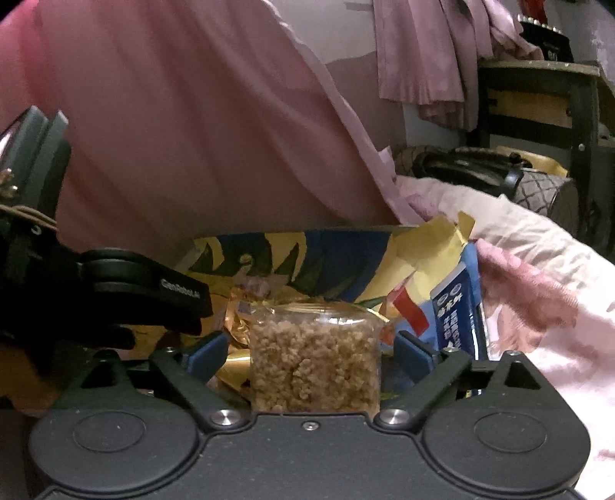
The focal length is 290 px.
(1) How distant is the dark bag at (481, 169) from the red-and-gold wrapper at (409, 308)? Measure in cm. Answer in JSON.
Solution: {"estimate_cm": 30.8}
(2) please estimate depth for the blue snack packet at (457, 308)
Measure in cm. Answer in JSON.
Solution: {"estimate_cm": 19.3}
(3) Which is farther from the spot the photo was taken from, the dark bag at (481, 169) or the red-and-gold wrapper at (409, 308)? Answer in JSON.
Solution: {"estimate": "dark bag"}
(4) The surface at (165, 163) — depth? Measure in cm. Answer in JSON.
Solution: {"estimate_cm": 31.9}
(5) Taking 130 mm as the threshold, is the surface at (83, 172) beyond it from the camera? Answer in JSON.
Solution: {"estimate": true}
